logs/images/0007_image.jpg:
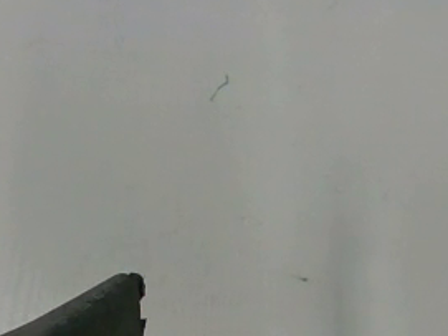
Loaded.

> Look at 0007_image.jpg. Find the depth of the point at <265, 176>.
13.3 in
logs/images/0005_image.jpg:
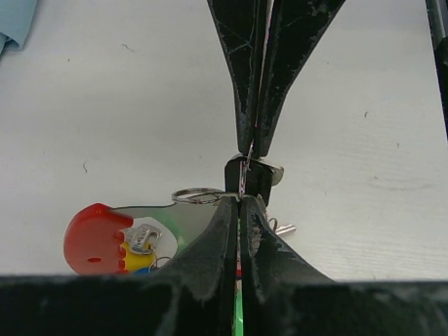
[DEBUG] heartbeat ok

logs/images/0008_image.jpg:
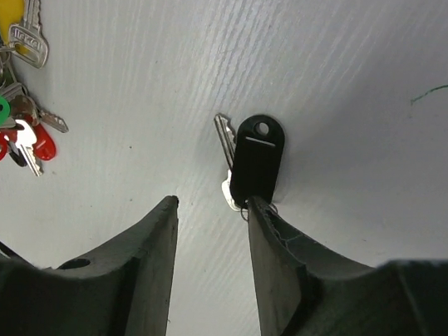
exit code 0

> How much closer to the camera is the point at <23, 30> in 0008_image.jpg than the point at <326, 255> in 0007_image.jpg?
6.0 in
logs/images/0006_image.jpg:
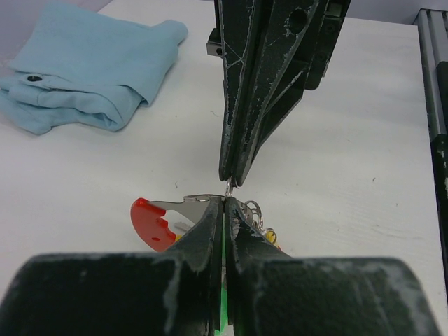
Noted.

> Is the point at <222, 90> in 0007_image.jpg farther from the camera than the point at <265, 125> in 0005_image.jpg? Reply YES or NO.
YES
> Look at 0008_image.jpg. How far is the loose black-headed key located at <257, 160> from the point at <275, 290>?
2.9 in
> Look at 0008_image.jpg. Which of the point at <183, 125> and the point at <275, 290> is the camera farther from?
the point at <183, 125>
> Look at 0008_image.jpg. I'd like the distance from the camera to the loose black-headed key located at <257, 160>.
5.9 in
